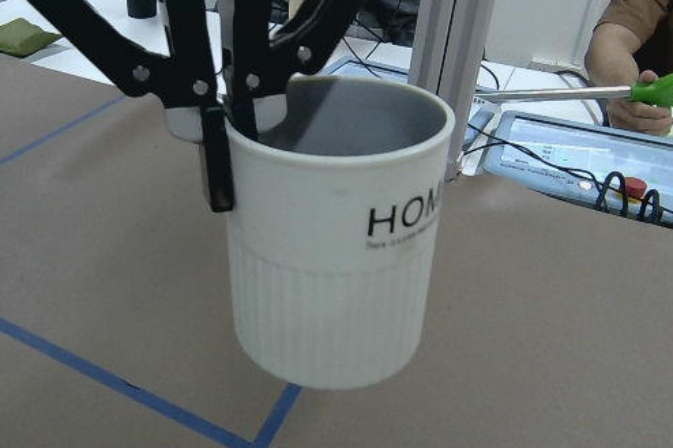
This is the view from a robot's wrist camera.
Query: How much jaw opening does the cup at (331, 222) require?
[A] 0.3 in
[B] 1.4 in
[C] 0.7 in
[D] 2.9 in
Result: D
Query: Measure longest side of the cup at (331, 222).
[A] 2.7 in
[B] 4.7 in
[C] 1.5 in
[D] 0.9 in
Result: B
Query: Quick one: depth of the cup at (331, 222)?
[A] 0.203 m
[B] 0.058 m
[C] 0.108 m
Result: A
